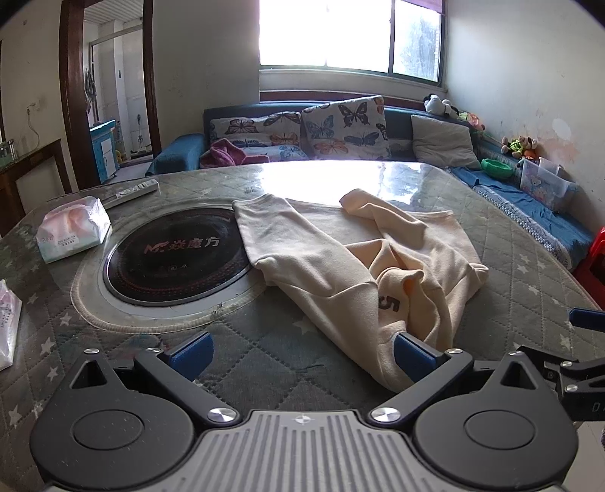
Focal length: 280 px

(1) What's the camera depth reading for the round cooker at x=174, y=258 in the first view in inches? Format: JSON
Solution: {"estimate_in": 13.5}
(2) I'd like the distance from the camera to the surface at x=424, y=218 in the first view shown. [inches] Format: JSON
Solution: {"estimate_in": 16.9}
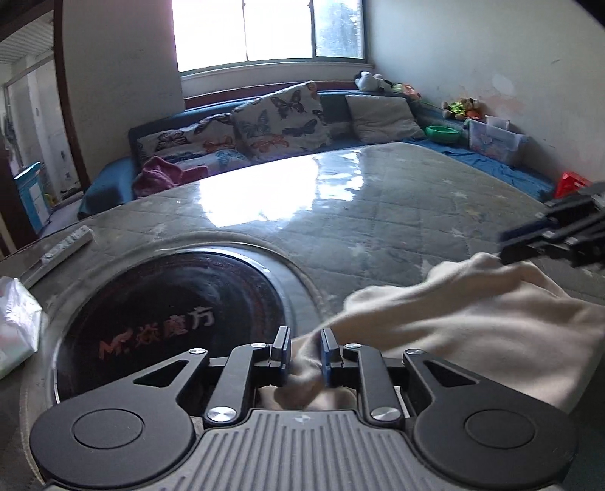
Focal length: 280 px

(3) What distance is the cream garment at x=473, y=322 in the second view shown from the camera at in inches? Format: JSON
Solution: {"estimate_in": 6.2}
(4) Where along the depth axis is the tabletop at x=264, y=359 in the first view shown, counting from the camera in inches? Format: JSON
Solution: {"estimate_in": 9.0}
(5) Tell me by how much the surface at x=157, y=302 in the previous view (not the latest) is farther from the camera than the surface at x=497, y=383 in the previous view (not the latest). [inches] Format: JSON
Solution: {"estimate_in": 8.3}
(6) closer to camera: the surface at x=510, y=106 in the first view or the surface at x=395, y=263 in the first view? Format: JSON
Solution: {"estimate": "surface at x=395, y=263 in the first view"}
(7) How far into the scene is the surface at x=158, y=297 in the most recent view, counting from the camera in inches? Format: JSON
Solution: {"estimate_in": 9.5}
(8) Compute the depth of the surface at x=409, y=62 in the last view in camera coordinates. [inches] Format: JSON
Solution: {"estimate_in": 82.0}
